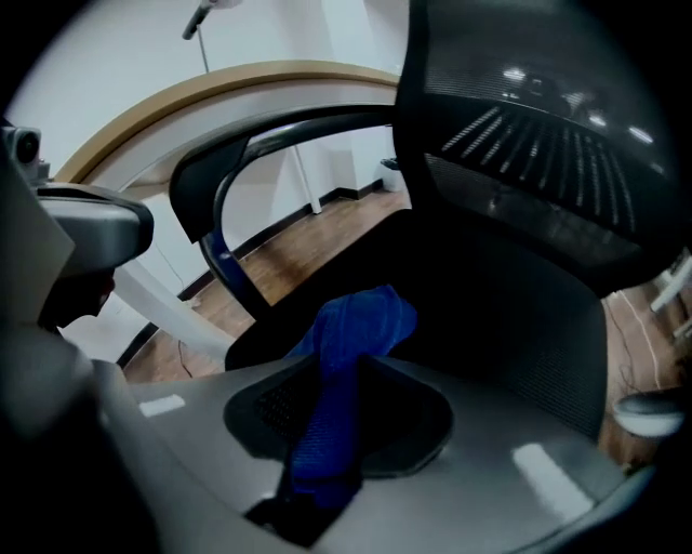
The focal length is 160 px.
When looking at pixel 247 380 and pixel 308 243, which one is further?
pixel 308 243

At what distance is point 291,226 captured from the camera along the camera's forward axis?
1.321 m

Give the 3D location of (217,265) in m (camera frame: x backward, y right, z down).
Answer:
(-0.152, -0.138, -0.008)

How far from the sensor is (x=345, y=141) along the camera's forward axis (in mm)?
1089

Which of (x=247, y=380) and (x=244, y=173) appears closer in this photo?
(x=247, y=380)

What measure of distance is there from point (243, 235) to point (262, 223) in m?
0.167

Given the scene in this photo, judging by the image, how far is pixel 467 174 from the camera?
0.198 m

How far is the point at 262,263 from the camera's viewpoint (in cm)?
105.3

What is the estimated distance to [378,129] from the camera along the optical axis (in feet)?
3.893

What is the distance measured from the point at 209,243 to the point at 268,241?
3.951 feet

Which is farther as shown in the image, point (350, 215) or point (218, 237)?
point (350, 215)

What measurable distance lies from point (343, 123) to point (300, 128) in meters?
0.065

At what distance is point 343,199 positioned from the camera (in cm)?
150.7

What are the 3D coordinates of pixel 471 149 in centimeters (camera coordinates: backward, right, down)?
(-16.8, 18.7, -18.0)

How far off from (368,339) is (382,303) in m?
0.031

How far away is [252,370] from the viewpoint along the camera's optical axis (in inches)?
2.51

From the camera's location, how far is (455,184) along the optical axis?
22.4cm

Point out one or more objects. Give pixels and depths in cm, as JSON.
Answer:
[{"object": "blue cloth", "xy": [351, 325], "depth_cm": 10.8}]
